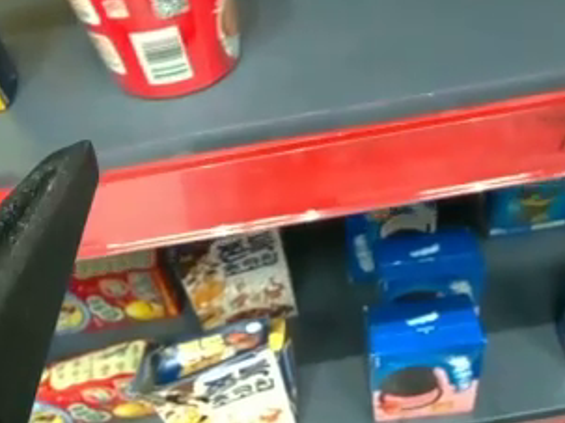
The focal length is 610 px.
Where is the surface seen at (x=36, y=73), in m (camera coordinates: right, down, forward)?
(-0.135, -0.076, 0.339)

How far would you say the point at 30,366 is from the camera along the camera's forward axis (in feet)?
0.293

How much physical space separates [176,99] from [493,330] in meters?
0.469

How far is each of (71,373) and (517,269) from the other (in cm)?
47.4

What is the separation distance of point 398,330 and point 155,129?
0.311m

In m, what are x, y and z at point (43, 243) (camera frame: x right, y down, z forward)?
(-0.037, 0.005, 0.096)

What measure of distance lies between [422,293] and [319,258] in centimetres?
18.1

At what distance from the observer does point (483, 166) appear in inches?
11.46

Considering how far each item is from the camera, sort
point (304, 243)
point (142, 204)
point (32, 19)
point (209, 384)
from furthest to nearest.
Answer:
point (304, 243) → point (209, 384) → point (32, 19) → point (142, 204)

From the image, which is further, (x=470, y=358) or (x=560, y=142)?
(x=470, y=358)

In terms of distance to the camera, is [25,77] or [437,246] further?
[437,246]

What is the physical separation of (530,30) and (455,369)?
318 millimetres

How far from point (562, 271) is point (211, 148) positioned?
1.714 feet

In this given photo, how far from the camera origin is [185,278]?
605 millimetres

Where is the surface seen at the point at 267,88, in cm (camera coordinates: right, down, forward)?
(-0.8, -6.0, 30.3)

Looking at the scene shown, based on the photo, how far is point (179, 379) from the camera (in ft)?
1.640

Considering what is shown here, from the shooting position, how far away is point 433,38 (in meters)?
0.315

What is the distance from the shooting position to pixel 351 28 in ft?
1.079

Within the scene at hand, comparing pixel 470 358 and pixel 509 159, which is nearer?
pixel 509 159

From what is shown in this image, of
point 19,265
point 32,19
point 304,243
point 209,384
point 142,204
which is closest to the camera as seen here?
point 19,265

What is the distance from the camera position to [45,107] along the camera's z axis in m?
0.318

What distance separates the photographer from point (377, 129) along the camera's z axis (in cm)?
27.9

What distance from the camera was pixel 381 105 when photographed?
286mm
